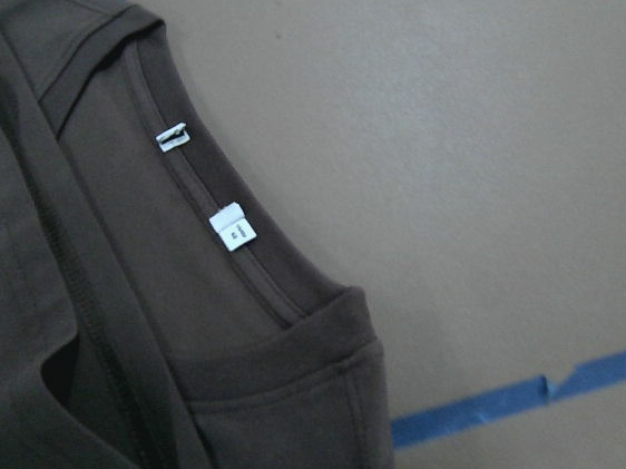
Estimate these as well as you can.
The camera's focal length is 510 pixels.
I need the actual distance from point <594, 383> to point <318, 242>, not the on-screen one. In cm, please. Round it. roughly 11 cm
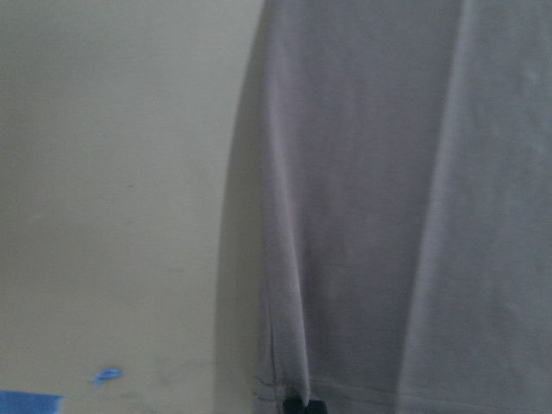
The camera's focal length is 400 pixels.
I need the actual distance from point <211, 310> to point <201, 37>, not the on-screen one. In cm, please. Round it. roughly 13 cm
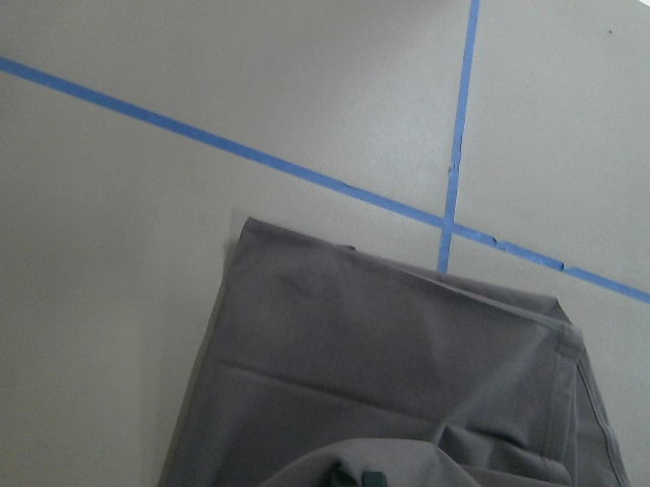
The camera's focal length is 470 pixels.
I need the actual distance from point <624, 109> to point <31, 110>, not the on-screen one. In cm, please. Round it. roughly 59 cm
